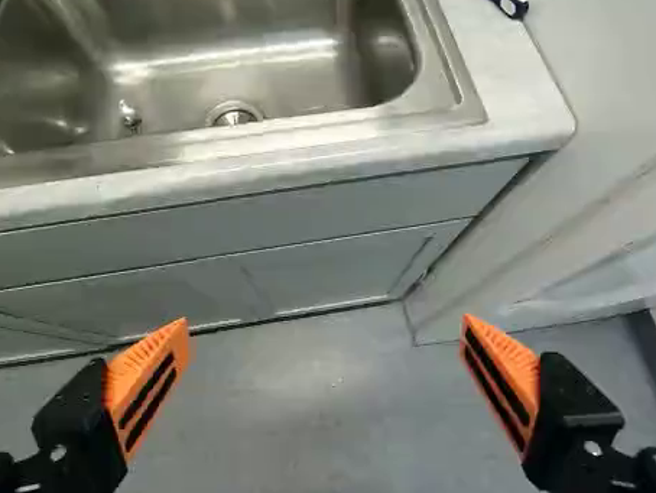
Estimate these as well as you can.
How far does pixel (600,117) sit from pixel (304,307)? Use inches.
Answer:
Roughly 33.5 inches.
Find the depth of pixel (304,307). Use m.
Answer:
Roughly 1.055 metres.
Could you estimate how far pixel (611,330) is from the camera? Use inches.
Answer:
Roughly 47.3 inches.
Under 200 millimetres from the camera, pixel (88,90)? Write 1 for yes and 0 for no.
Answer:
0
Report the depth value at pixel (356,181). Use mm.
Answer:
Roughly 397 millimetres.
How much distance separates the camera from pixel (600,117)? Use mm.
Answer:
Roughly 344 millimetres.
